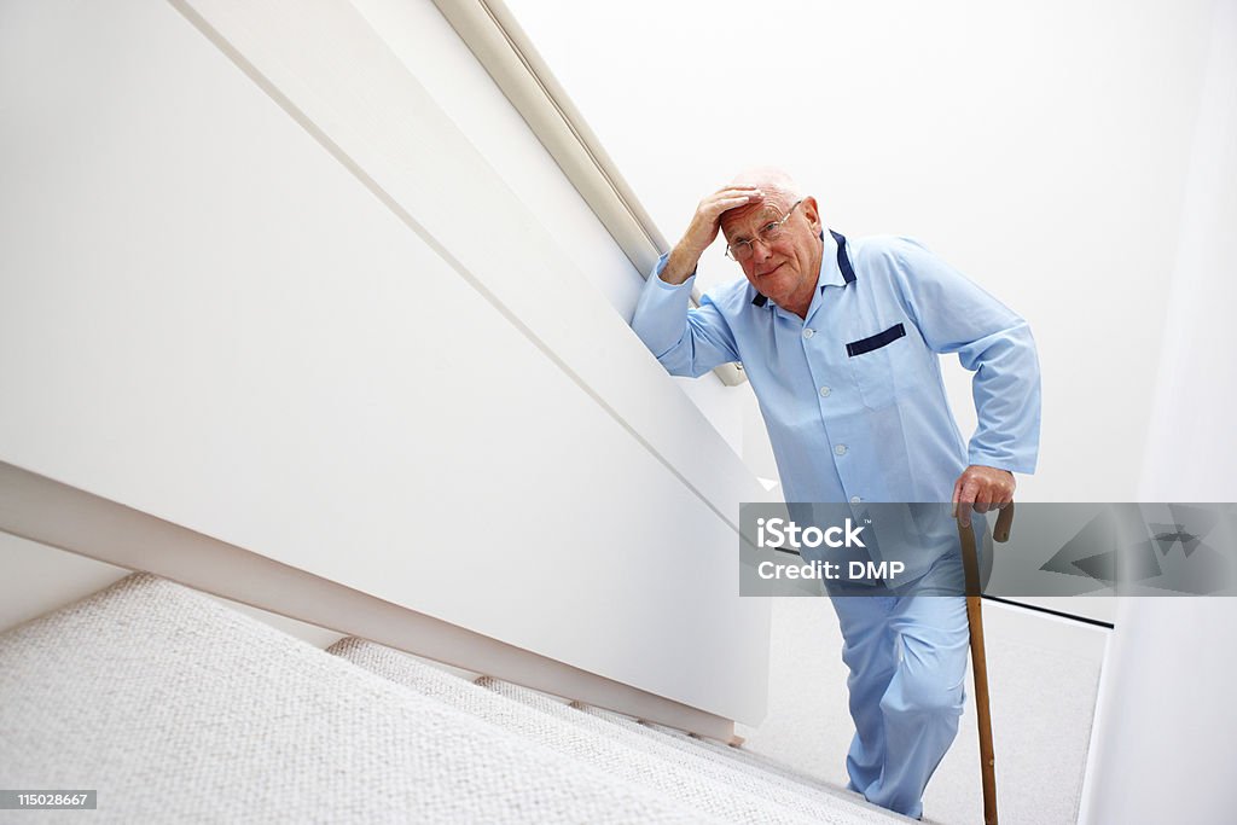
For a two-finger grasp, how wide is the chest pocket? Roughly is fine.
That'd be about 0.1 m.
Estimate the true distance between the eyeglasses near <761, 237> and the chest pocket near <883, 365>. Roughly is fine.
About 0.3 m apart.
